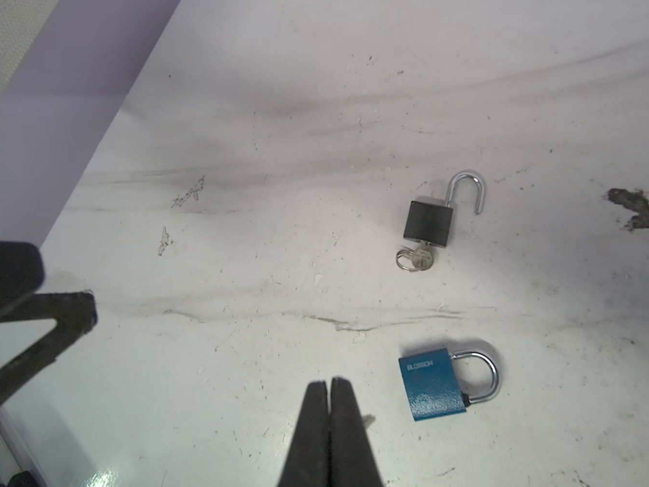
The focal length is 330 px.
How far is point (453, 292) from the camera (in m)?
0.240
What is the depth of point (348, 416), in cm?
7.7
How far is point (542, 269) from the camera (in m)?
0.225
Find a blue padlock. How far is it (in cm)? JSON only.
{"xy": [436, 397], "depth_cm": 21.5}
